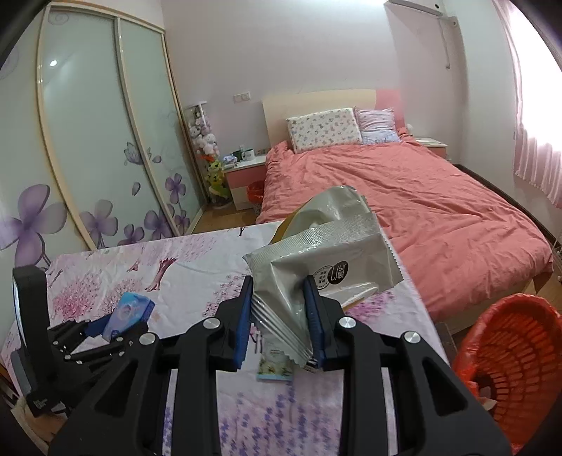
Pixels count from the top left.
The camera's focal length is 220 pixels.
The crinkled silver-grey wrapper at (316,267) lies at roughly 113mm from the camera.
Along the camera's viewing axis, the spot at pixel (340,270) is 119mm out.
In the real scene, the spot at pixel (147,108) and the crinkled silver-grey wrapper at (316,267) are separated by 1921mm, point to point.
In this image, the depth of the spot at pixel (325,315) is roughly 80mm.
